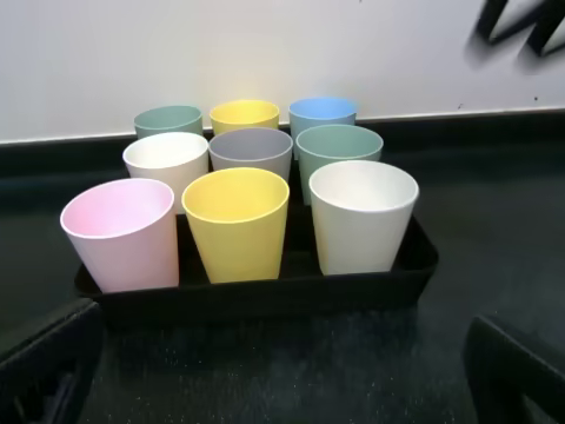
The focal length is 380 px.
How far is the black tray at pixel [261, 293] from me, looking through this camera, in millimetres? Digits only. 262
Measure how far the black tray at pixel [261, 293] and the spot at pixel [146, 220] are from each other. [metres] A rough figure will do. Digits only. 0.11
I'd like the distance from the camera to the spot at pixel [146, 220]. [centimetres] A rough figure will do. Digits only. 29
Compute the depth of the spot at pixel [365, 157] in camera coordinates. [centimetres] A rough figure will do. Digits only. 31
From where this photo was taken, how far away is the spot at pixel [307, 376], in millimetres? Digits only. 242
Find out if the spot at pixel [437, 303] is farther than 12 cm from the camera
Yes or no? Yes
